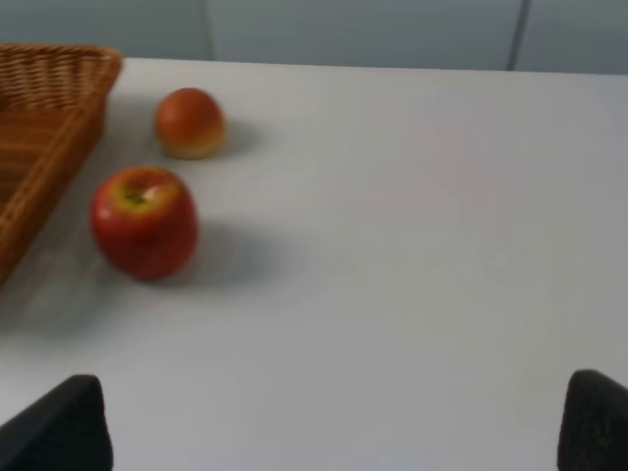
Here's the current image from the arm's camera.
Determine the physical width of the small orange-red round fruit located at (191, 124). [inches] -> 2.6in
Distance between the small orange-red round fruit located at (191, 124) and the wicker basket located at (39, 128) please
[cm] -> About 16.4cm apart.
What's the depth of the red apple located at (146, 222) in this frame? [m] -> About 0.426m from the camera.
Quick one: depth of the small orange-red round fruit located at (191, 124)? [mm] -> It's roughly 547mm from the lens.
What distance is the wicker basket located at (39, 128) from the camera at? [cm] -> Roughly 59.0cm from the viewpoint.
